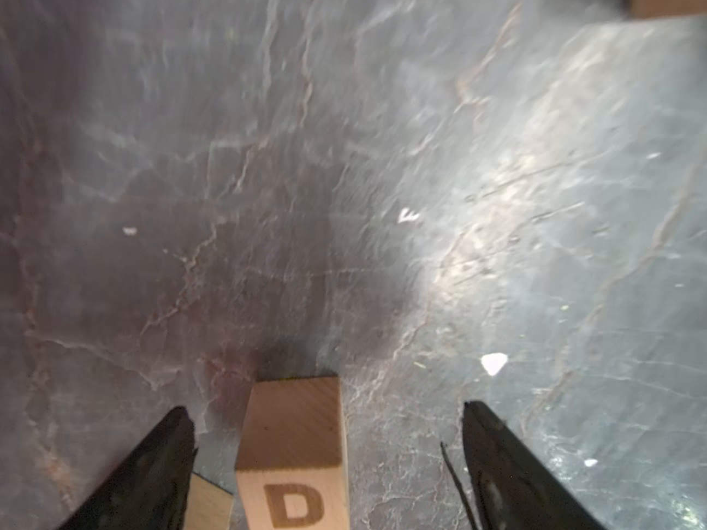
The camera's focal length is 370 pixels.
What is the lateral distance, with direction, from the gripper tips to the light-wood letter block at x=290, y=468, in cm?
Roughly 1.0 cm left.

